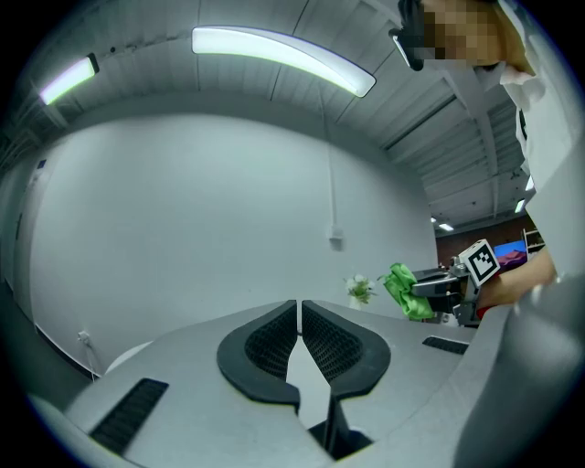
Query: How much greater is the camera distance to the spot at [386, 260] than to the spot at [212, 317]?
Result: 17.6 inches
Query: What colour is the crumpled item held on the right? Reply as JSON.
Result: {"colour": "green"}
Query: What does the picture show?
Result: A fisheye view past black gripper jaws of a pale table, with a person at the right next to another gripper holding a crumpled green item.
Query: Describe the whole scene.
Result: A fisheye view looks past two black gripper jaws over a pale table in a room with a plain light wall and a ceiling with bright light fixtures. On the right, a person in a white top, with a pixelated face, is by a gripper device that holds a crumpled green cloth-like item and carries a black-and-white square marker. White flowers stand near the far side of the table, and dark strips lie on its left and right.
